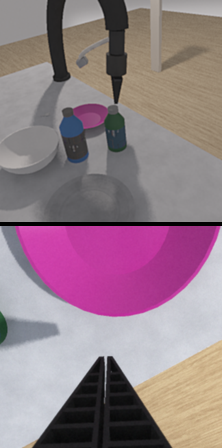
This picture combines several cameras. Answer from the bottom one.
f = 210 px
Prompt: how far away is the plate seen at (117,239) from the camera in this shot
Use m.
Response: roughly 0.185m

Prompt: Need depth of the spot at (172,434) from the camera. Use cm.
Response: roughly 132.6cm

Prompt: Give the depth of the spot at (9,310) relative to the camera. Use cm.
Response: roughly 22.4cm

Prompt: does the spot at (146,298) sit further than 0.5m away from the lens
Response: no

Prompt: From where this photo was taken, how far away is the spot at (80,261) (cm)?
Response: roughly 19.4cm

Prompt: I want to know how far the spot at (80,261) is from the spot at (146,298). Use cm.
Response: roughly 6.9cm

